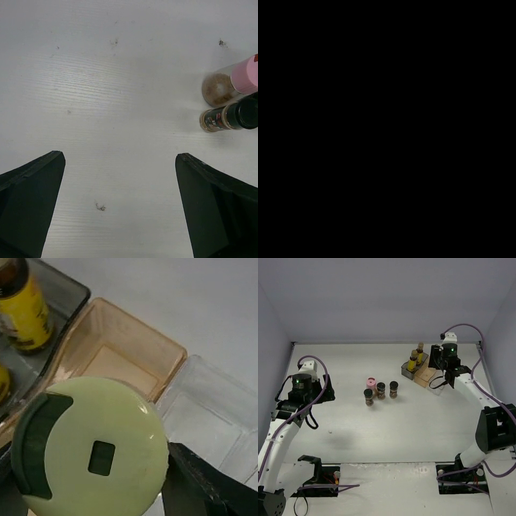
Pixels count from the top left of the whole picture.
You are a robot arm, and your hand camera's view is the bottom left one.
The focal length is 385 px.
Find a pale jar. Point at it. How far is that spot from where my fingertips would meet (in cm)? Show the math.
Where the fingertips would meet: at (94, 450), depth ≈ 14.9 cm
Pale jar: at (91, 447), depth ≈ 11.1 cm
Forward = object depth - fingertip depth = 11.1 - 14.9 = -3.8 cm
Right of the fingertips ≈ -0.1 cm
Down from the fingertips ≈ -0.6 cm
Straight-line distance = √(forward² + right² + down²) = √((-3.8)² + (-0.1)² + (-0.6)²) = 3.8 cm
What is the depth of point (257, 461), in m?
0.311
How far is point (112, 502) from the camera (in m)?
0.109
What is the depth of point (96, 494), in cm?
11.0
